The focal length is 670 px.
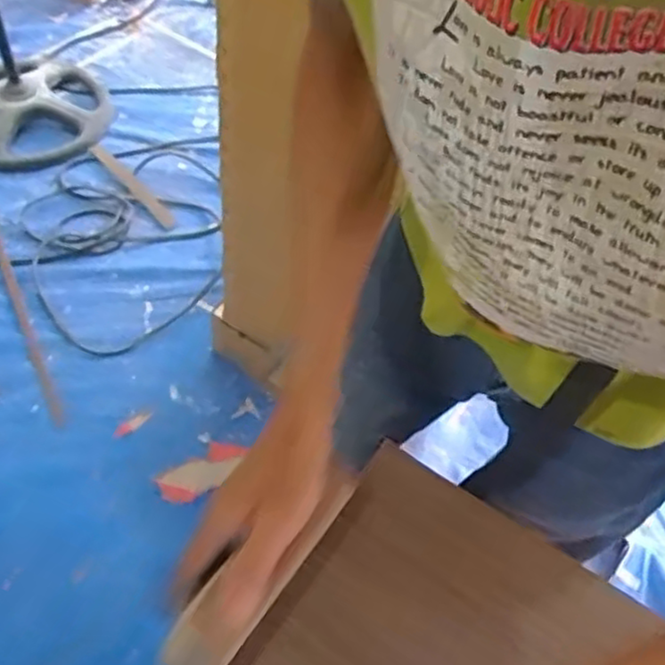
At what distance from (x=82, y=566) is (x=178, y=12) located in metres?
1.85

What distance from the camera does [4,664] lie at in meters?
1.07

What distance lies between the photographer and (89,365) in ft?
4.49

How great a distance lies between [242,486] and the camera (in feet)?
1.34

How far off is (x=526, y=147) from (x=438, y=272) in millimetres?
288

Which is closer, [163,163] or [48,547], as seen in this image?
[48,547]

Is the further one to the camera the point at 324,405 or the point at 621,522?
the point at 621,522

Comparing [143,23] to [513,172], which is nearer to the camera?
[513,172]

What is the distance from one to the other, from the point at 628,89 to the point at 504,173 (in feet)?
0.17

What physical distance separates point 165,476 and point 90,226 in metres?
0.70

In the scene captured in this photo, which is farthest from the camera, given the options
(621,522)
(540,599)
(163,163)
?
(163,163)

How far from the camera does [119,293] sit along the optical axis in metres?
1.50

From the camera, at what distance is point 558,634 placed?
437 millimetres

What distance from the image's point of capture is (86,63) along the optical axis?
207.1cm

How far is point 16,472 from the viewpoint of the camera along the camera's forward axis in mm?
1250

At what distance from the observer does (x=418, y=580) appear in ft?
1.47

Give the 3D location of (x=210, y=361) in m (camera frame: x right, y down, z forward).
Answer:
(-0.259, 0.062, 1.412)

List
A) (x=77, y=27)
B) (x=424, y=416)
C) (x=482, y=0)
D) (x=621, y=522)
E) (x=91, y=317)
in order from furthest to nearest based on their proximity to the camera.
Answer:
(x=77, y=27), (x=91, y=317), (x=424, y=416), (x=621, y=522), (x=482, y=0)

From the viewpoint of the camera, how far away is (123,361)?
4.521 ft

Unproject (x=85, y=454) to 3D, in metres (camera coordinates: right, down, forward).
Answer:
(-0.480, 0.236, 1.270)

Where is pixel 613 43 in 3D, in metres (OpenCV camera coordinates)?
(0.079, -0.081, 0.197)

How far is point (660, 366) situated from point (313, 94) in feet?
0.83

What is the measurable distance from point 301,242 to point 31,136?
1616 millimetres
